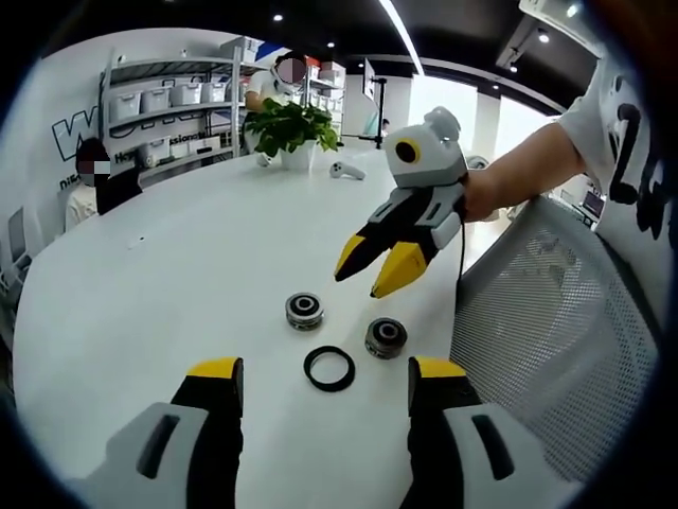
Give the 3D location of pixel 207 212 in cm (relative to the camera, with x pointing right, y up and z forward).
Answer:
(-31.7, 11.2, 47.9)

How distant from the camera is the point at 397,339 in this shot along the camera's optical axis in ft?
0.675

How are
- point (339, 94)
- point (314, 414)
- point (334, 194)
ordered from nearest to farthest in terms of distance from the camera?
point (314, 414)
point (334, 194)
point (339, 94)

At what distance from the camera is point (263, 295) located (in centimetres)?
27.0

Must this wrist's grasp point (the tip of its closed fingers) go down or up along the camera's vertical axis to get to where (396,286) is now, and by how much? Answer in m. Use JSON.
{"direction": "up", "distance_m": 0.037}

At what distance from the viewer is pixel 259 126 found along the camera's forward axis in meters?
0.687

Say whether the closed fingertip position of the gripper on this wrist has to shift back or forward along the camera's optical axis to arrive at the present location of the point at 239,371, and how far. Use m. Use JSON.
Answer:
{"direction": "back", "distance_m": 0.021}

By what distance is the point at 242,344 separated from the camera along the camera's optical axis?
208 millimetres

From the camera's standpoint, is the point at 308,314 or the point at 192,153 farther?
the point at 192,153

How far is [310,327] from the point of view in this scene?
0.233 metres

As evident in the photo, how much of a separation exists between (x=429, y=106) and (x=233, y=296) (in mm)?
5486

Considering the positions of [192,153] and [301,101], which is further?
[301,101]

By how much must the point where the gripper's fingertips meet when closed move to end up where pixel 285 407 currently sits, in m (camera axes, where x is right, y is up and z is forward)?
(-0.047, -0.069, 0.043)

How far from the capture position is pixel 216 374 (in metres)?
0.081

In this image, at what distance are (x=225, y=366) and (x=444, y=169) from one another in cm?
22.3

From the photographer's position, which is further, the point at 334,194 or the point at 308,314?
the point at 334,194

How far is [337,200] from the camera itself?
0.564m

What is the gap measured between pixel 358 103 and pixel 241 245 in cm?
531.0

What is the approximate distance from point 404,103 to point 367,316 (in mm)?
5514

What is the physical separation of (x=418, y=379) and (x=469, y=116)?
5570 millimetres

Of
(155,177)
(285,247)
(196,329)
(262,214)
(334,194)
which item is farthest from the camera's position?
(155,177)

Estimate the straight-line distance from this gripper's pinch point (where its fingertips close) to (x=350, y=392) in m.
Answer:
0.086

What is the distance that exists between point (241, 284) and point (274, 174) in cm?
61.8

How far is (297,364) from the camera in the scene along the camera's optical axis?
0.196 meters

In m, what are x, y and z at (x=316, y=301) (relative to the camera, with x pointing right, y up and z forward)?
(-0.022, -0.048, 0.244)

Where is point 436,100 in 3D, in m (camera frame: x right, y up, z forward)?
(2.266, 3.552, 3.746)

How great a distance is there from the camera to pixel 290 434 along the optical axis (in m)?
0.138
